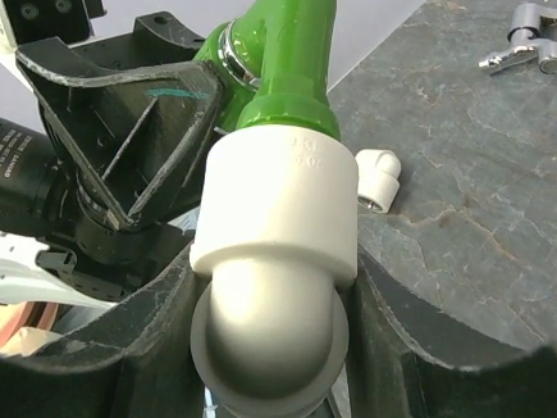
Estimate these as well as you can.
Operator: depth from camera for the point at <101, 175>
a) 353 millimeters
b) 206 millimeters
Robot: b
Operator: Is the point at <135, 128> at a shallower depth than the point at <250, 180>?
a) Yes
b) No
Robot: b
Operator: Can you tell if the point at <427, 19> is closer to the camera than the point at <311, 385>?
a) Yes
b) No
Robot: b
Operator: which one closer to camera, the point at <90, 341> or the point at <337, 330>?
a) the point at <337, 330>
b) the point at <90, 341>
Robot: b
